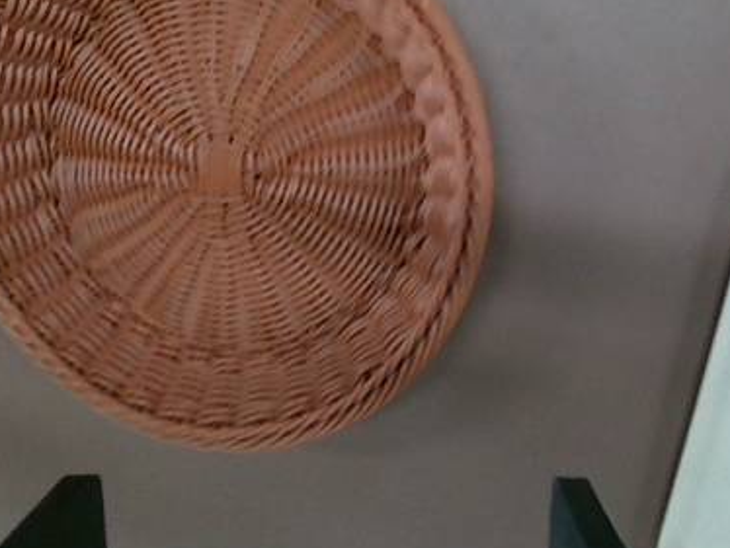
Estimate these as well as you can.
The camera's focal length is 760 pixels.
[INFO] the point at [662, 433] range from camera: 42.0 cm
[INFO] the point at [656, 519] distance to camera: 43.4 cm
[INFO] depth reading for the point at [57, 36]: 40.8 cm
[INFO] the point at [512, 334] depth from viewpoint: 42.3 cm
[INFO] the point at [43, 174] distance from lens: 43.8 cm
